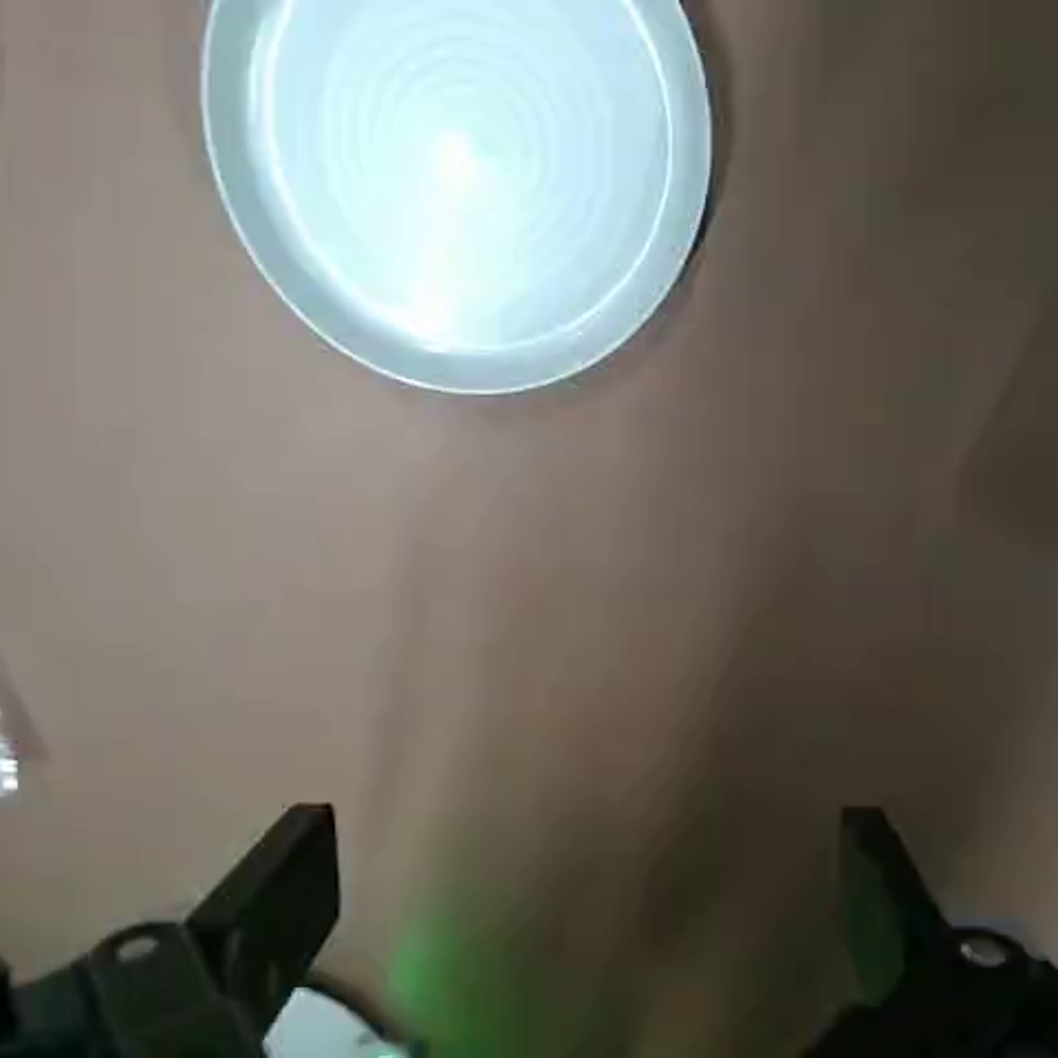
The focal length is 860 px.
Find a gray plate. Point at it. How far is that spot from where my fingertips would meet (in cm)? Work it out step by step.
Where the fingertips would meet: at (593, 818), depth ~ 15.6 cm
Gray plate: at (459, 177), depth ~ 32.7 cm
Ahead = object depth - fingertip depth = 32.7 - 15.6 = 17.1 cm
Right of the fingertips ~ -6.0 cm
Down from the fingertips ~ -19.0 cm
Distance = sqrt(ahead**2 + right**2 + down**2) = sqrt(17.1**2 + (-6.0)**2 + (-19.0)**2) = 26.3 cm
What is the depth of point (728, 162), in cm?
32.5
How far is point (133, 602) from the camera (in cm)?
43.4
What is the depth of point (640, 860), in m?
0.516
